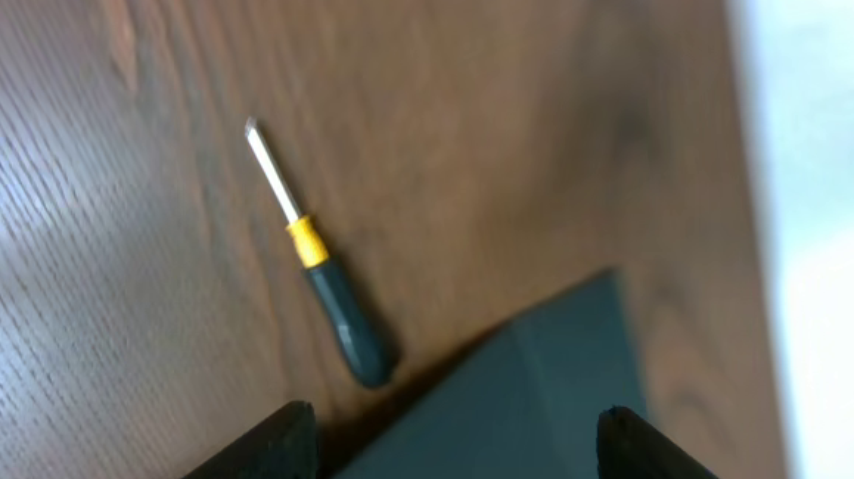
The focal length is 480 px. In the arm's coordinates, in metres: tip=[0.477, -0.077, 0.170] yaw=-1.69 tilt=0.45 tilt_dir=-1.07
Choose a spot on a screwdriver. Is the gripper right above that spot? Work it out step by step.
Screwdriver: pixel (366, 355)
Spot straight below the gripper: (339, 264)
Error right in the image ~ 0.011 m
Error up in the image ~ -0.050 m
Image right, in the arm's axes = (cos(yaw), sin(yaw)) = (cos(-1.69), sin(-1.69)) = (-0.119, -0.993)
Image up, in the arm's axes = (-sin(yaw), cos(yaw)) = (0.993, -0.119)
Move = error right * image right + error up * image up = 0.011 * (-0.119, -0.993) + (-0.050) * (0.993, -0.119) = (-0.051, -0.005) m
Goal = tip + move = (0.477, -0.077) + (-0.051, -0.005) = (0.426, -0.082) m
Length of the move = sqrt((-0.051)**2 + (-0.005)**2) = 0.051 m
Lined up (within 0.02 m)? 0.051 >= 0.02, so no
